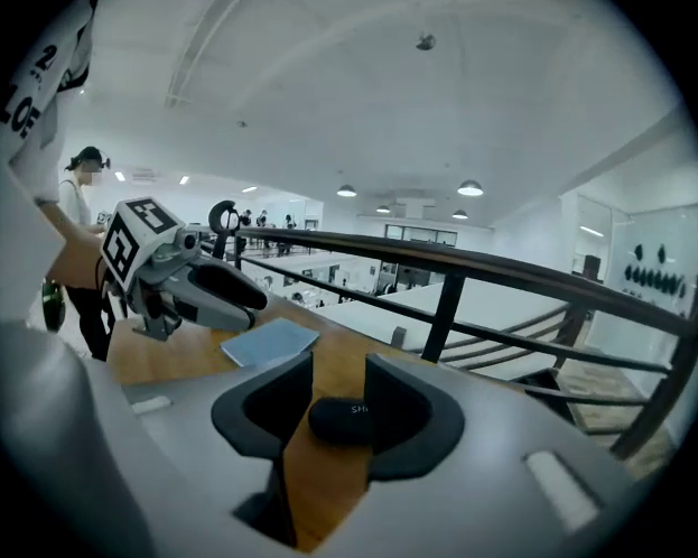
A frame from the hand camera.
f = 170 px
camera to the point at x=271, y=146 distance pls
2980 mm
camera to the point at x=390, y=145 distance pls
3104 mm
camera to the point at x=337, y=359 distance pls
380 mm
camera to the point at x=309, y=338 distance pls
429 mm
